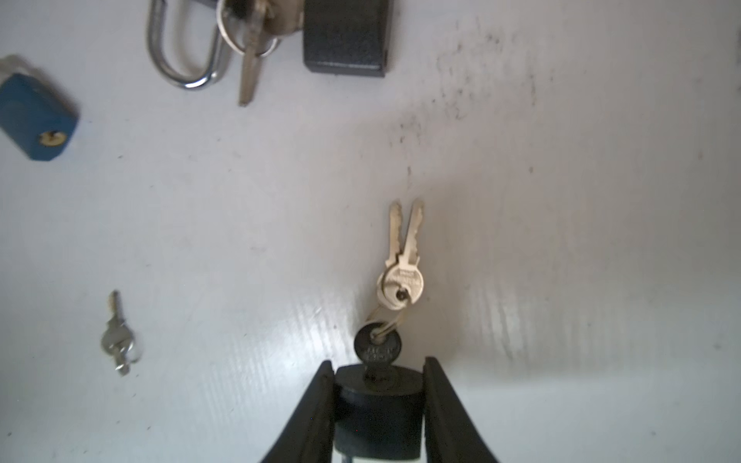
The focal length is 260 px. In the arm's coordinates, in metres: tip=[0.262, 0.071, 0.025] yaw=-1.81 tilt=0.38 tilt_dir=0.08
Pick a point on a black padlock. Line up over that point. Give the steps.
Black padlock: at (379, 391)
Where the gripper would land: (376, 373)
Gap right in the picture ≈ 0.003 m
Gap up in the picture ≈ 0.004 m
Picture right, in the arm's axes = (cos(yaw), sin(yaw)) = (cos(-1.81), sin(-1.81)) = (-0.237, -0.972)
Picture up, in the arm's axes = (-sin(yaw), cos(yaw)) = (0.972, -0.237)
Move = gap right · picture right + gap up · picture up = 0.003 · (-0.237, -0.972) + 0.004 · (0.972, -0.237) = (0.003, -0.004) m
Target = tip + move = (0.262, 0.071) + (0.003, -0.004) = (0.265, 0.067) m
Distance to move = √(0.003² + (-0.004)²) = 0.005 m
Lined up already (within 0.02 m)? 0.005 < 0.02, so yes
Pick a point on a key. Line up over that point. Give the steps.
Key: at (117, 343)
Where the gripper would land: (376, 373)
Gap right in the picture ≈ -0.130 m
Gap up in the picture ≈ -0.007 m (measured parallel to the ground, though from here the point appears above the landing spot)
Picture right, in the arm's axes = (cos(yaw), sin(yaw)) = (cos(-1.81), sin(-1.81)) = (-0.237, -0.972)
Picture up, in the arm's axes = (-sin(yaw), cos(yaw)) = (0.972, -0.237)
Move = gap right · picture right + gap up · picture up = -0.130 · (-0.237, -0.972) + (-0.007) · (0.972, -0.237) = (0.024, 0.128) m
Target = tip + move = (0.262, 0.071) + (0.024, 0.128) = (0.286, 0.199) m
Distance to move = √(0.024² + 0.128²) = 0.130 m
Lined up already (within 0.02 m)? 0.130 ≥ 0.02, so no
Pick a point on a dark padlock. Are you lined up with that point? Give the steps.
Dark padlock: at (345, 26)
Where the gripper would land: (376, 373)
Gap right in the picture ≈ -0.010 m
Gap up in the picture ≈ 0.112 m
Picture right, in the arm's axes = (cos(yaw), sin(yaw)) = (cos(-1.81), sin(-1.81)) = (-0.237, -0.972)
Picture up, in the arm's axes = (-sin(yaw), cos(yaw)) = (0.972, -0.237)
Move = gap right · picture right + gap up · picture up = -0.010 · (-0.237, -0.972) + 0.112 · (0.972, -0.237) = (0.111, -0.017) m
Target = tip + move = (0.262, 0.071) + (0.111, -0.017) = (0.373, 0.054) m
Distance to move = √(0.111² + (-0.017)²) = 0.112 m
Lined up (within 0.02 m)? 0.112 ≥ 0.02, so no
